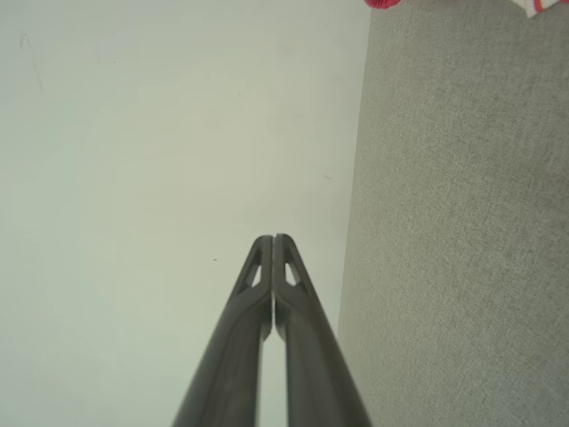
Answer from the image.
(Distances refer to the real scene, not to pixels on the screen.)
d(the spot at (178, 72), the spot at (450, 295)): 0.441 meters
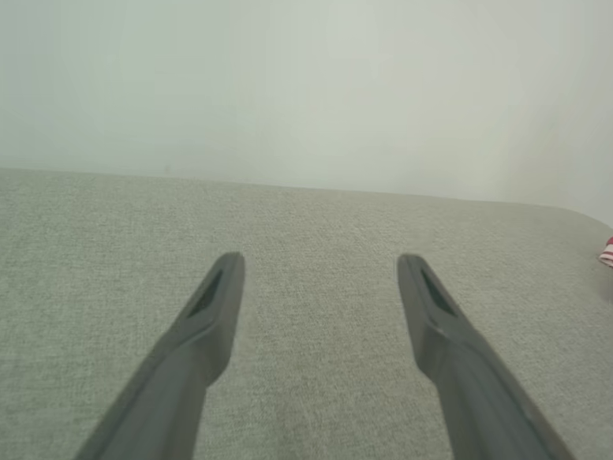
d(the spot at (363, 41), the spot at (198, 381)): 0.507 meters
